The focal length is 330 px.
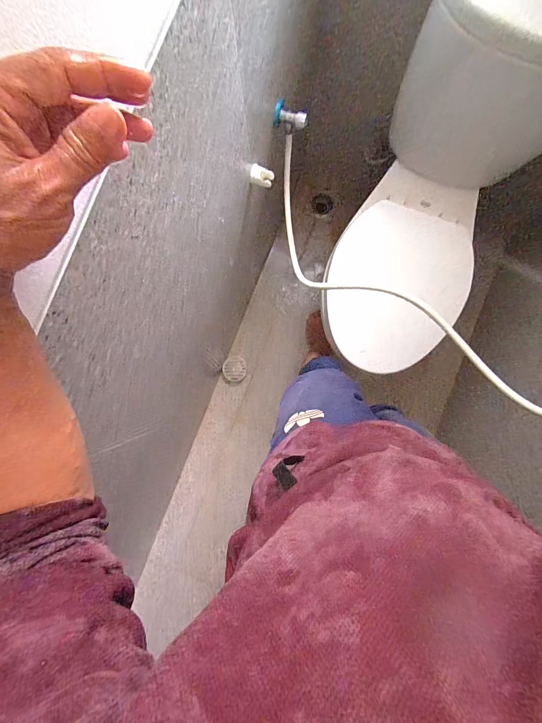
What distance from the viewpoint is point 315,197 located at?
1.090m

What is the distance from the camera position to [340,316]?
2.589 feet

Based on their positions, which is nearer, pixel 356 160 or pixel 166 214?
pixel 166 214

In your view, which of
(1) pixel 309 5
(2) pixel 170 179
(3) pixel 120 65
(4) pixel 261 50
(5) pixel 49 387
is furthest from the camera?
(1) pixel 309 5

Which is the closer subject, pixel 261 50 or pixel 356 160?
pixel 261 50

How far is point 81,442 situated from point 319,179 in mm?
1074

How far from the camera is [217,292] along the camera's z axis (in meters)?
1.092

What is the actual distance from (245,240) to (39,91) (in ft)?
3.196

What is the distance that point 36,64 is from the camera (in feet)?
0.500

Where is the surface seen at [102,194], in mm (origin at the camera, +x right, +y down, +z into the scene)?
(-152, -150, 295)

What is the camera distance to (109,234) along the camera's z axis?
1.068ft

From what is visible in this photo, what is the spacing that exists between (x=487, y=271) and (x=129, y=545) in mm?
1322

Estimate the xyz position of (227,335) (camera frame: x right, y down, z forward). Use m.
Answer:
(-0.150, -0.090, 1.119)

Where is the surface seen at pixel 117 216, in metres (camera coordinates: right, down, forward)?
(-0.153, -0.145, 0.327)

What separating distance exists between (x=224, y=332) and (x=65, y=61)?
96.1cm

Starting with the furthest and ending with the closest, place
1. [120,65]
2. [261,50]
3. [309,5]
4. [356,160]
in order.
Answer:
[356,160], [309,5], [261,50], [120,65]

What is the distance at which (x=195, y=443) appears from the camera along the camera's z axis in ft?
3.673

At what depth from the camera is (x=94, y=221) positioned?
0.300 metres

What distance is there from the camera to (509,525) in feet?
0.841

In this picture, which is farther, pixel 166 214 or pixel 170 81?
pixel 166 214

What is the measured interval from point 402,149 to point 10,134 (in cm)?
84.1

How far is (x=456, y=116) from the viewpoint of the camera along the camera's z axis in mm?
677

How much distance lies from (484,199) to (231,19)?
0.745m
